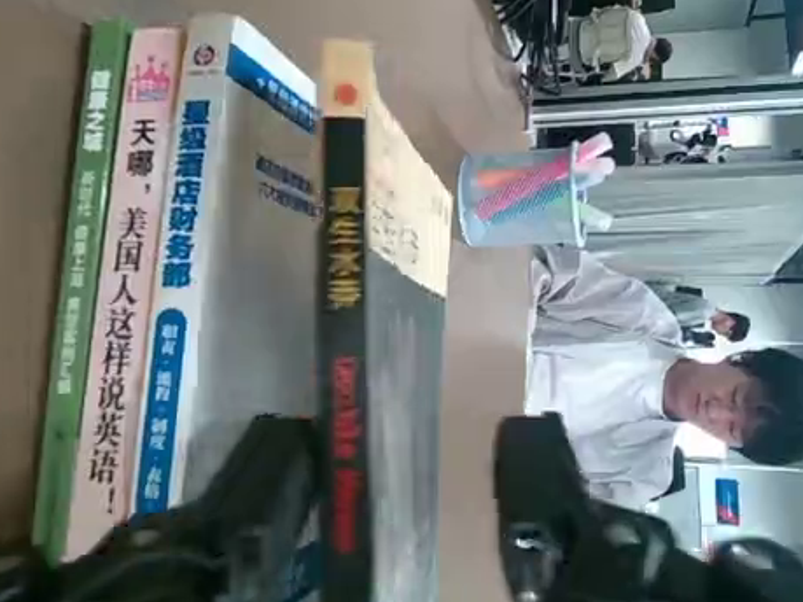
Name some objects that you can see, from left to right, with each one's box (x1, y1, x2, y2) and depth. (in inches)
green book: [33, 19, 131, 562], 7.2 in
pink book: [65, 28, 184, 560], 6.5 in
white and blue book: [135, 14, 322, 514], 7.0 in
clear plastic cup: [457, 144, 584, 247], 21.6 in
white chair: [569, 5, 632, 80], 198.3 in

